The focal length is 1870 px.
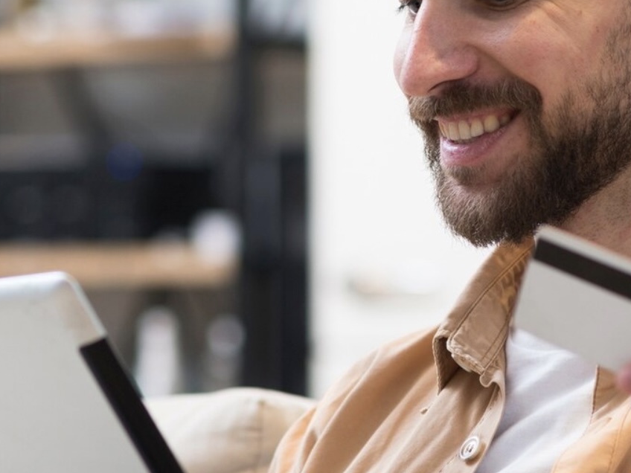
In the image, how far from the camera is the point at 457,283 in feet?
11.4

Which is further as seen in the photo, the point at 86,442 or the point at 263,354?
the point at 263,354

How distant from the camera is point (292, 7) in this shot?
470cm

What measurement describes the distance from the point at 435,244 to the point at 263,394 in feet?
6.00

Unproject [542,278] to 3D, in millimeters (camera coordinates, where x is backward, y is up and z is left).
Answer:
(-957, -22, -117)

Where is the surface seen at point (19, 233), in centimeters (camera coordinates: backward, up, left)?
(-456, 1, 71)

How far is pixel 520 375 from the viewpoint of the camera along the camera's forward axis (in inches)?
54.7

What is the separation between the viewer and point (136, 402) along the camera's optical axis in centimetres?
103

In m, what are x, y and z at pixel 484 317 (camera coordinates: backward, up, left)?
(-1.41, -0.06, -0.13)

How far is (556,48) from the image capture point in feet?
4.44

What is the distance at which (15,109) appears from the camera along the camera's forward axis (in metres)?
5.24

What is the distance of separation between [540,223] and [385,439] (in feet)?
0.69

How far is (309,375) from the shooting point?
4108 mm

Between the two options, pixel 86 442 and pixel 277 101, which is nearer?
pixel 86 442

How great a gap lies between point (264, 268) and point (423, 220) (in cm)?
74

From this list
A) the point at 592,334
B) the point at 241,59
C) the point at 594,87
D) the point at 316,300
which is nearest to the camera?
the point at 592,334

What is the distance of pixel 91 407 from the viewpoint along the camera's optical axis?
1.03m

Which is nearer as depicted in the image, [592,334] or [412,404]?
[592,334]

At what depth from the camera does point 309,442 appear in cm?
151

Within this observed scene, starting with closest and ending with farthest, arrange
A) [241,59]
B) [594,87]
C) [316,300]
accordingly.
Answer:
[594,87], [316,300], [241,59]

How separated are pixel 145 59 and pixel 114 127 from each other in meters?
0.24

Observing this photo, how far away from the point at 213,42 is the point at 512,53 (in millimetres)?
3123
